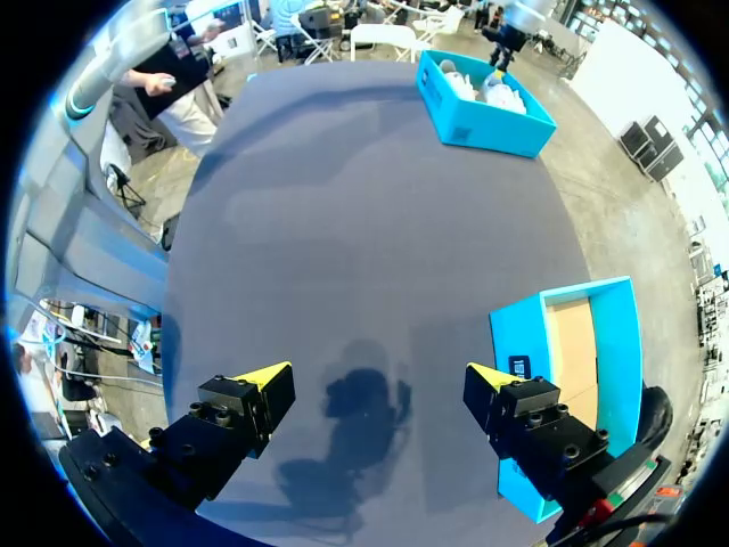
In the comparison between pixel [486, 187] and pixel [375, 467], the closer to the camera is pixel [375, 467].
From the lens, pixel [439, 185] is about 46.0 cm away.
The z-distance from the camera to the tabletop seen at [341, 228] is 41.6 cm.
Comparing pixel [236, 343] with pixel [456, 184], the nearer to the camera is pixel [236, 343].
